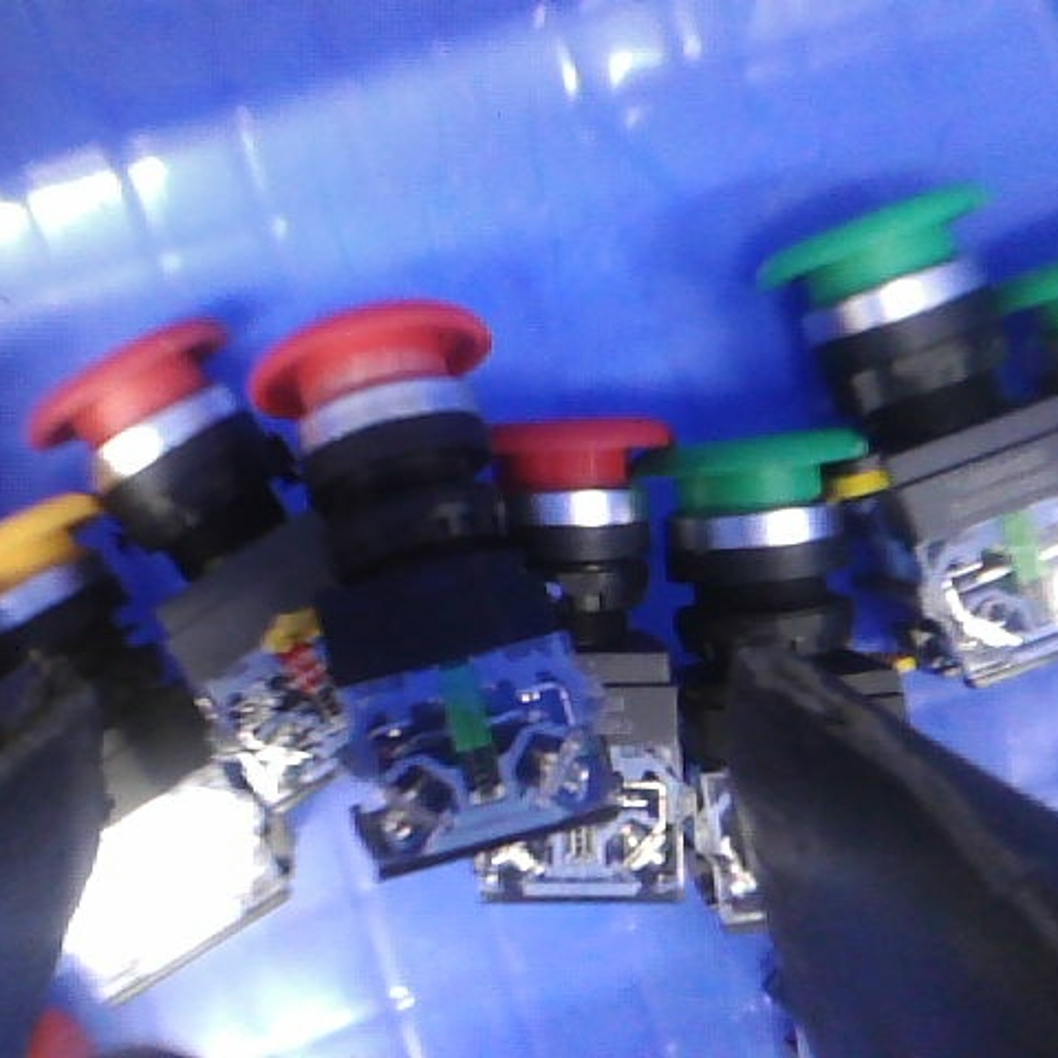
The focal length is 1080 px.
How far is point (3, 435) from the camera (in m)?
0.20
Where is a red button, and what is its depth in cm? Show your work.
Position in the image: (382, 342)
Endpoints: (250, 383), (482, 321)
Apparent size = sqrt((482 - 250)**2 + (383 - 321)**2) = 240 px
Real size ~ 3.6 cm
Distance from the camera = focal length * real size / apparent size = 1080 * 3.6 / 240 = 16.2 cm
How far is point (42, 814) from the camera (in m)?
0.10
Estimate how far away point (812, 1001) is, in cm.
9.5
